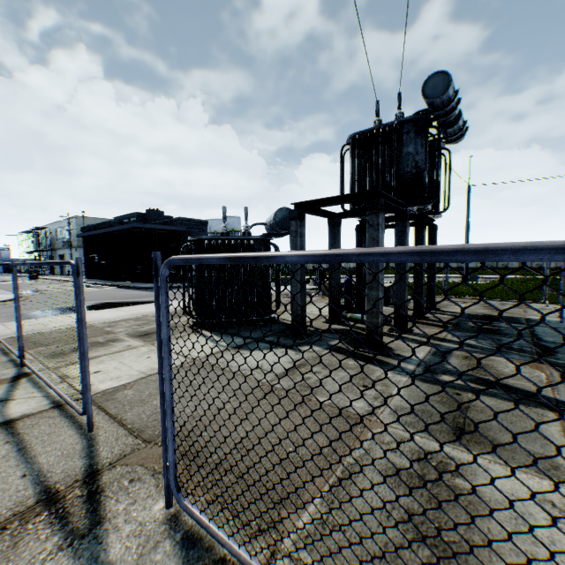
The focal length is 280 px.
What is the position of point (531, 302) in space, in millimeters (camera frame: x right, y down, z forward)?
(10735, 858, 12203)

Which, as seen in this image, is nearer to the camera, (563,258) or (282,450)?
(563,258)

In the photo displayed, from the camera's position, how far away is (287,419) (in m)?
3.80

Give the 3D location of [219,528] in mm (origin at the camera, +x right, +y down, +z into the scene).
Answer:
(-462, 1800, 2068)

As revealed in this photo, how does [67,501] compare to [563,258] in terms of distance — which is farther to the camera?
[67,501]

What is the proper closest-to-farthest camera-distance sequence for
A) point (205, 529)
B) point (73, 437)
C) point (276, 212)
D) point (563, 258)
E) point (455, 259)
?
point (563, 258)
point (455, 259)
point (205, 529)
point (73, 437)
point (276, 212)

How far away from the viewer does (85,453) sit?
10.5 feet

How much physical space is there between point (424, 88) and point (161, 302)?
33.2 ft

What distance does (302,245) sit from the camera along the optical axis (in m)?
7.64

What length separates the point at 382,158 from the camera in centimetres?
916

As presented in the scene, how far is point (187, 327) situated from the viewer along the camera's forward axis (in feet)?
30.1

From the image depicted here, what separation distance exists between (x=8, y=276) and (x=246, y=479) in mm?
74660

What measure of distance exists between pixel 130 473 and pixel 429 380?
15.2 ft

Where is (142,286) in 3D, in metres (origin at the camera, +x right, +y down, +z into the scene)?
(-12.55, 0.36, 25.34)

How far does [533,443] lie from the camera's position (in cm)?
324

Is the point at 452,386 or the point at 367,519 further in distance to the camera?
the point at 452,386

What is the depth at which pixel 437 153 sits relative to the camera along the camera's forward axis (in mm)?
9109

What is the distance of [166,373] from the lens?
230cm

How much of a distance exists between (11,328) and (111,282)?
75.7 ft

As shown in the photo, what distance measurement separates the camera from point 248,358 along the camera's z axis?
20.3 ft

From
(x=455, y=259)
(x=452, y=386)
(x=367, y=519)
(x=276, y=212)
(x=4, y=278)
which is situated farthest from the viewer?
(x=4, y=278)

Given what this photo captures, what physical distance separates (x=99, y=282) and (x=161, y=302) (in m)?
34.3

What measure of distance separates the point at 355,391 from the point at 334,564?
107 inches
